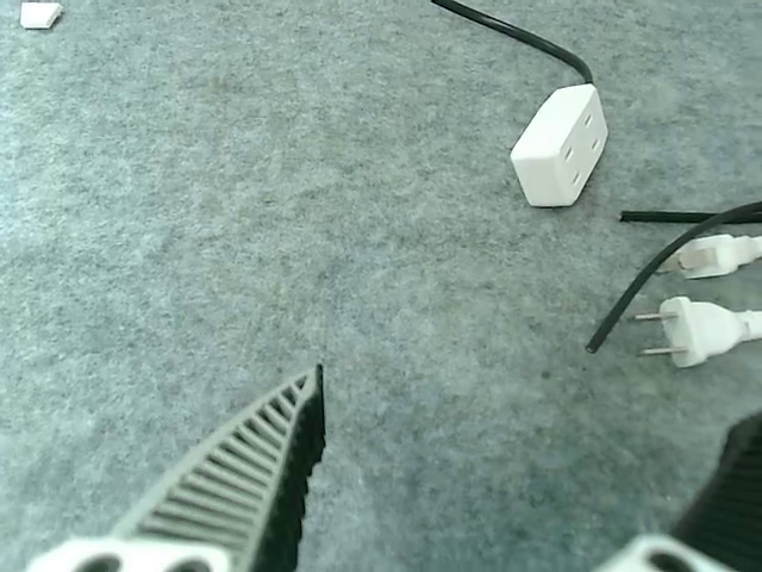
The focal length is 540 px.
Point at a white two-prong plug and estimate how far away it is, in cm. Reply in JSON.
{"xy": [703, 330], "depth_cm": 16.1}
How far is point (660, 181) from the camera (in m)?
0.206
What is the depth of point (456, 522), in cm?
16.3
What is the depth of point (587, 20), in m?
0.242
